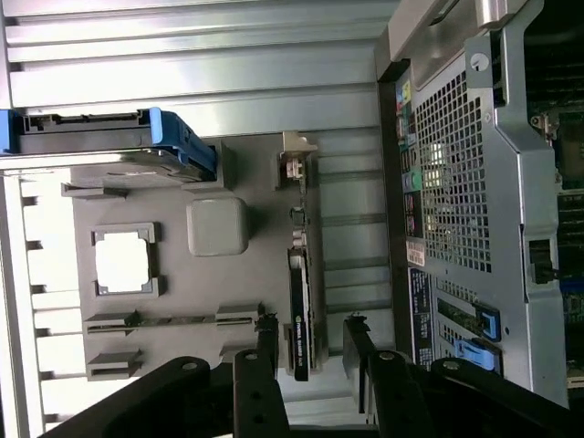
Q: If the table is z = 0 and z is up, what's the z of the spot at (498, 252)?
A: 14.7 cm.
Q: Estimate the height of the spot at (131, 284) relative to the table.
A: 1.9 cm.
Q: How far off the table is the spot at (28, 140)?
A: 15.4 cm.
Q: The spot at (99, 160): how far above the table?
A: 15.0 cm.
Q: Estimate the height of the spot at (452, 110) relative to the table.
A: 11.0 cm.
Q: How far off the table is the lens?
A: 32.5 cm.
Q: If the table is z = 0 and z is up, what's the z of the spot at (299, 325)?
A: 7.8 cm.
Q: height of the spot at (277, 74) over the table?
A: 0.0 cm.
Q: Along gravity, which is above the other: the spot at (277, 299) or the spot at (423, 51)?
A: The spot at (423, 51).
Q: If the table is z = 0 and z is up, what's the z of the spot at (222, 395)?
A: 23.0 cm.
